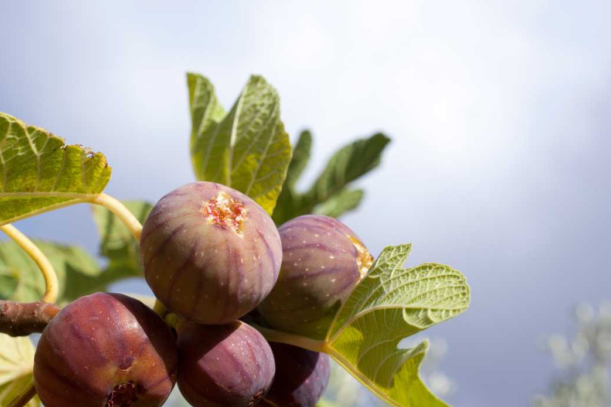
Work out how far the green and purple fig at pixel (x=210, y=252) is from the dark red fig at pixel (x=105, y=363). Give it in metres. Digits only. 0.050
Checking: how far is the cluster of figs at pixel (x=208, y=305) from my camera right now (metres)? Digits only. 0.333
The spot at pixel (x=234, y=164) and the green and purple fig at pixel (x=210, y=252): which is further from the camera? spot at pixel (x=234, y=164)
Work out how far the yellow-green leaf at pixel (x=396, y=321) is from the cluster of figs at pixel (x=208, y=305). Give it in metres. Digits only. 0.077
